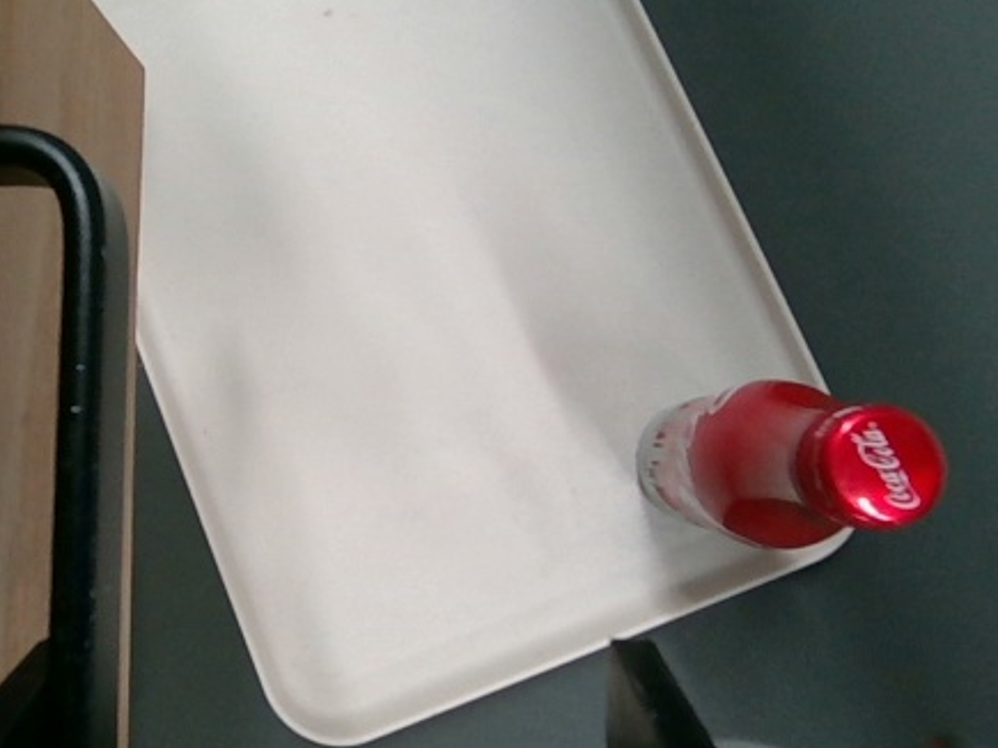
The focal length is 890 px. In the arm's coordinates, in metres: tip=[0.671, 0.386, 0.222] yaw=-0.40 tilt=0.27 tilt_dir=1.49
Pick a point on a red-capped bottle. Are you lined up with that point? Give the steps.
Red-capped bottle: at (797, 466)
Where the gripper would land: (424, 539)
Gap right in the picture: about 0.104 m
Gap up in the picture: about 0.030 m
Picture right, in the arm's axes = (cos(yaw), sin(yaw)) = (cos(-0.40), sin(-0.40)) = (0.921, -0.389)
Picture up, in the arm's axes = (-sin(yaw), cos(yaw)) = (0.389, 0.921)
Move = gap right * picture right + gap up * picture up = 0.104 * (0.921, -0.389) + 0.030 * (0.389, 0.921) = (0.107, -0.013) m
New position = tip + move = (0.671, 0.386) + (0.107, -0.013) = (0.778, 0.373) m
Length of the move = sqrt(0.107^2 + (-0.013)^2) = 0.108 m
Lined up (within 0.02 m)? 0.108 >= 0.02, so no
